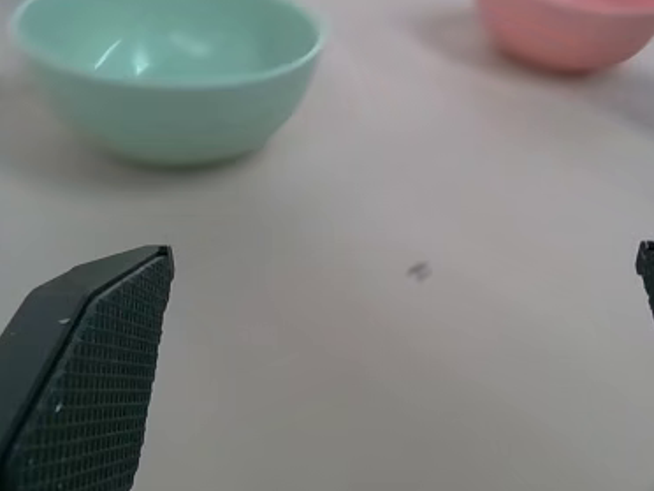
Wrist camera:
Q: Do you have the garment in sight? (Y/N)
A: N
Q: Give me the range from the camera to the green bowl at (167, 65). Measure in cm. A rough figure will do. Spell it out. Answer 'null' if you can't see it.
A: thirty-seven centimetres
